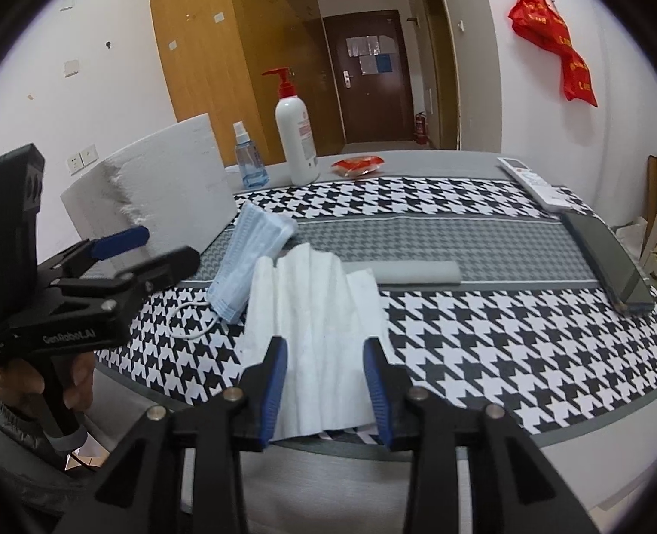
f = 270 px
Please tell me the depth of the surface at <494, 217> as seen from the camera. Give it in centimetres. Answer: About 25.8 cm
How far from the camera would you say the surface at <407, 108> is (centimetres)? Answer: About 309.2 cm
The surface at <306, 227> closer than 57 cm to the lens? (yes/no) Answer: Yes
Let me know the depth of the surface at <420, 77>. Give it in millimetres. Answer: About 2753 mm
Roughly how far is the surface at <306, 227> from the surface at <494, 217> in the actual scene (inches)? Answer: About 8.8 in
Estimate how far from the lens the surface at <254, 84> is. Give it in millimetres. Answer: About 1178 mm
